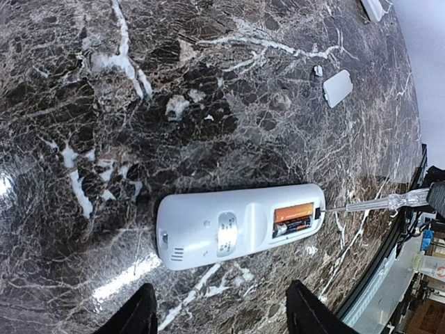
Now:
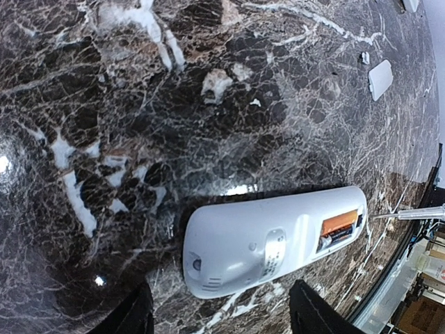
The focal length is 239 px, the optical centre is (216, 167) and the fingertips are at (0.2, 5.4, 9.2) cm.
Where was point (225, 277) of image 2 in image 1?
[187, 247]
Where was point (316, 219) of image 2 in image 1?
[266, 207]
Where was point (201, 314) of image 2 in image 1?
[177, 291]
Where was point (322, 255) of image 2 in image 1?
[280, 241]
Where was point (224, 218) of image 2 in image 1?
[184, 203]
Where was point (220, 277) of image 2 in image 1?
[183, 247]
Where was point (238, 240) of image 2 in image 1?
[195, 218]
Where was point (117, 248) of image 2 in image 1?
[107, 227]
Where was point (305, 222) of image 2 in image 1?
[256, 209]
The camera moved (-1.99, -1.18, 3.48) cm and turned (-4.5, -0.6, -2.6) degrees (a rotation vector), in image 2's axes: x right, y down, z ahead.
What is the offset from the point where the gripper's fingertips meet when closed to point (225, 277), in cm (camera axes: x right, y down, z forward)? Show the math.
In image 1: (187, 247)
Lens distortion: small
With the camera's turn undone = (187, 247) rotated by (4.5, 0.6, 2.6) degrees = (187, 225)
Disparity in y = 225 - 277 = -52 px
Pixels from centre = 225 - 167 = 58 px
Depth = (focal length * move down - pixels from centre * move ahead) / disparity = (239 * (-1.18) - 58 * 3.48) / (-52) = (-282.02 - 201.84) / (-52) = -483.86 / (-52) = 9.3 cm
Right of the camera: about 0.4 cm
Down from the camera: about 4.6 cm
From the fingertips = (right, down, depth) - fingertips = (0.4, 4.6, 9.3) - (0.2, 5.4, 9.2) = (0.2, -0.8, 0.1) cm
If I closed now, would that point be between the fingertips? yes
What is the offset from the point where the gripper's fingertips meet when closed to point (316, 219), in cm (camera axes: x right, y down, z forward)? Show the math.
In image 1: (266, 207)
Lens distortion: too large to triangulate
Depth by eye: about 11.7 cm
Right of the camera: about 5.3 cm
Down from the camera: about 2.7 cm
From the fingertips = (right, down, depth) - fingertips = (5.3, 2.7, 11.7) - (0.2, 5.4, 9.2) = (5.1, -2.7, 2.5) cm
If I closed now, would that point be between the fingertips? no
